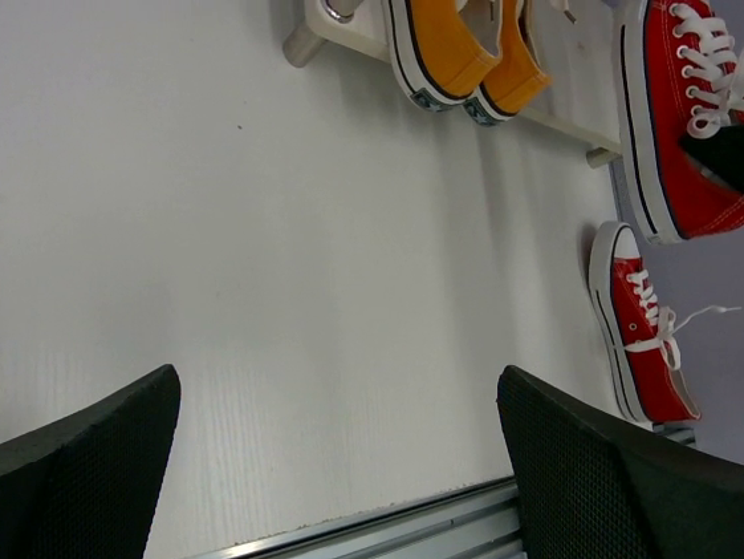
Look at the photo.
**Question:** how far ahead of the gripper tips is the red shoe at (683, 80) along its axis
[A] 33.1 centimeters
[B] 16.2 centimeters
**Answer:** [A] 33.1 centimeters

**Question:** How far away from the fingertips is the orange canvas shoe at (438, 59)?
[A] 20.2 centimeters
[B] 48.5 centimeters
[C] 13.0 centimeters
[D] 31.3 centimeters
**Answer:** [D] 31.3 centimeters

**Question:** What lateral offset separates the red shoe at (683, 80) from the gripper's fingertips?
[A] 27.5 centimeters to the right
[B] 27.5 centimeters to the left
**Answer:** [A] 27.5 centimeters to the right

